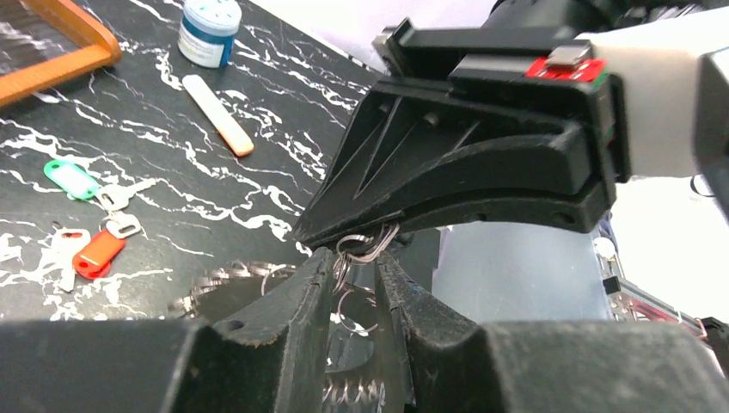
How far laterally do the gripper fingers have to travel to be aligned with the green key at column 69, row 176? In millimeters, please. Roughly 255 mm to the left.
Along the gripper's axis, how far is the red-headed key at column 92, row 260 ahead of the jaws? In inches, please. 3.0 in more.
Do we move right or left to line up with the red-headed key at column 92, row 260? Left, no doubt.
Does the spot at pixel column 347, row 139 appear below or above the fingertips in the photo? The spot at pixel column 347, row 139 appears above the fingertips in the photo.
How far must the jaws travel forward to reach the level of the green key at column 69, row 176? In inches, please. I'd say 5.9 in.
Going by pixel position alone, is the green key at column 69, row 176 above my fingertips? Yes.
